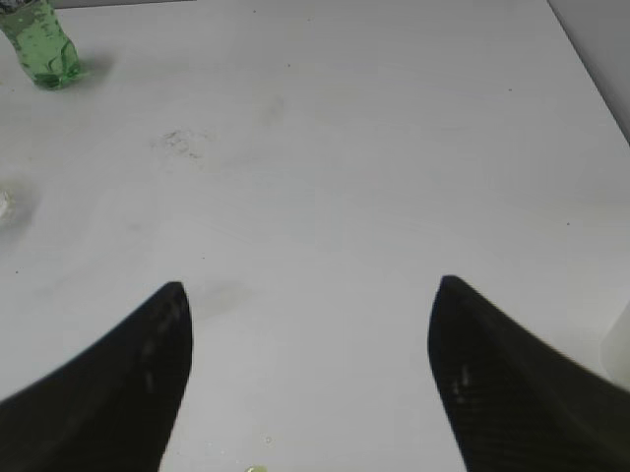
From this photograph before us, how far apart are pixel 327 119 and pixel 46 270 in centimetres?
28.6

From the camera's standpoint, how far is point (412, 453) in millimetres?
303

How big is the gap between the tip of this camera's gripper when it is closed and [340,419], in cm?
22.4

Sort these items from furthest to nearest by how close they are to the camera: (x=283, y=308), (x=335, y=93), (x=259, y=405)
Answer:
(x=335, y=93) → (x=283, y=308) → (x=259, y=405)

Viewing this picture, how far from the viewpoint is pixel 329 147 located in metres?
0.464

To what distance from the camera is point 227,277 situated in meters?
0.385

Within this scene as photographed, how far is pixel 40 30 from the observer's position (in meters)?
0.503

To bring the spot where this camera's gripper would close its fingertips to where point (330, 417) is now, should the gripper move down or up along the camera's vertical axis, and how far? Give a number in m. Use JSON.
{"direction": "down", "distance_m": 0.105}

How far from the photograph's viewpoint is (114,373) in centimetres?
7.8

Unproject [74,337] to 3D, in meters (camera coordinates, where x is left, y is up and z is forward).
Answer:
(0.180, -0.089, 0.361)

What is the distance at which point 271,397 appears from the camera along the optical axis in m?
0.328

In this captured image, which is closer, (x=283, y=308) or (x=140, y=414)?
(x=140, y=414)

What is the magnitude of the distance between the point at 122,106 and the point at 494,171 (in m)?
0.383

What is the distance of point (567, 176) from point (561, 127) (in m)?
0.063

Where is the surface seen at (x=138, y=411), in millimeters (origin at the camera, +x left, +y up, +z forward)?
(31, -34, 85)

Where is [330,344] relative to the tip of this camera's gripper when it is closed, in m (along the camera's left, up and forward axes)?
(-0.011, -0.066, 0.227)

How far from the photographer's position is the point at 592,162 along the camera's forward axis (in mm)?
435

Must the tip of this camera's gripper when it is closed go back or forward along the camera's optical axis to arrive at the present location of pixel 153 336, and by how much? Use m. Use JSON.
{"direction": "back", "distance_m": 0.029}

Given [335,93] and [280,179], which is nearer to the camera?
[280,179]

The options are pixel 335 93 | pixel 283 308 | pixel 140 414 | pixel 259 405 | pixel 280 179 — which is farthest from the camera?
pixel 335 93

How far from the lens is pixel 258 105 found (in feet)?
1.661

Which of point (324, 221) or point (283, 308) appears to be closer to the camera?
point (283, 308)

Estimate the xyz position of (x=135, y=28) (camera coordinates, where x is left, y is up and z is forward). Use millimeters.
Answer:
(226, 237, 606)

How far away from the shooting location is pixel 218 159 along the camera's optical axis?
0.463m

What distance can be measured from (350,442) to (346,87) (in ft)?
1.148

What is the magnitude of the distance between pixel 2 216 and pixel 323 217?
0.287 meters

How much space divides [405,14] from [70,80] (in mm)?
396
